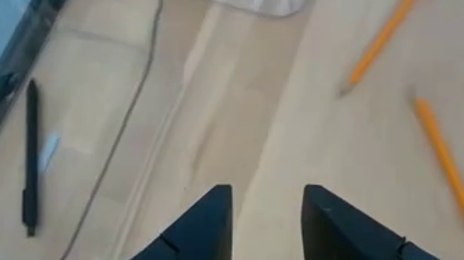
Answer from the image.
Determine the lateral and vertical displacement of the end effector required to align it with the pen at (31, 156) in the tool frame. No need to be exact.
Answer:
Left: 7 in, down: 4 in
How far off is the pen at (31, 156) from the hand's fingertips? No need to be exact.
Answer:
Approximately 13 in
